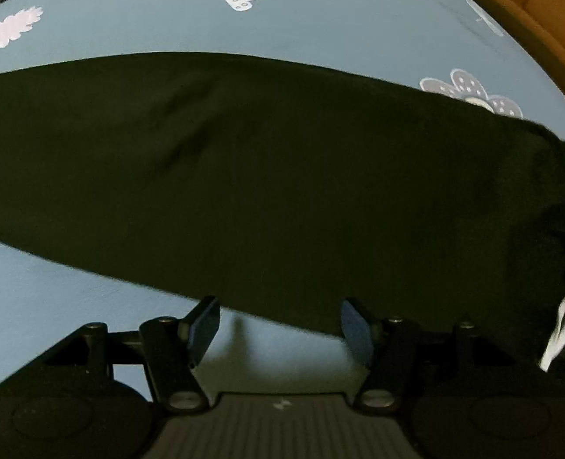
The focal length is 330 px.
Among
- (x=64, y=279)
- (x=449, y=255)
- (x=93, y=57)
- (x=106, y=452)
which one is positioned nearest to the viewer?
(x=106, y=452)

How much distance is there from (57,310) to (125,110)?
0.176 metres

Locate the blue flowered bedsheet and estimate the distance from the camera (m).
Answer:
[329,10], 0.362 m

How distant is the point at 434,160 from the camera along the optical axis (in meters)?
0.264

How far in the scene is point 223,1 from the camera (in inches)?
13.68

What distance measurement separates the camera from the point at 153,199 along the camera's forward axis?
8.67 inches

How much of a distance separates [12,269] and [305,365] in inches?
8.89

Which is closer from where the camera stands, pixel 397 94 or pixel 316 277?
pixel 316 277

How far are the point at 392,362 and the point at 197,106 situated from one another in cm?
25.2

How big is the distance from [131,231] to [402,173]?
0.697ft

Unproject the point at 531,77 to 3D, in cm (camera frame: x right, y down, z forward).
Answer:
(42.5, -25.8, 39.1)

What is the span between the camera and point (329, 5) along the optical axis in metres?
0.371

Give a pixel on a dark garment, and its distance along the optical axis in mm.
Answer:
(263, 176), 239 mm

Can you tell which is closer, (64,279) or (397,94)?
(64,279)

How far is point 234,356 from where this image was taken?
186 millimetres

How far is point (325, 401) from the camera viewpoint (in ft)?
0.202

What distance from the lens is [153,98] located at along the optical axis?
0.260 metres

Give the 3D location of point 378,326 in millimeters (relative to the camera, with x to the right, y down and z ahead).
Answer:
(33, 34, 108)

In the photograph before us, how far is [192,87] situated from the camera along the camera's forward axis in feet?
0.880
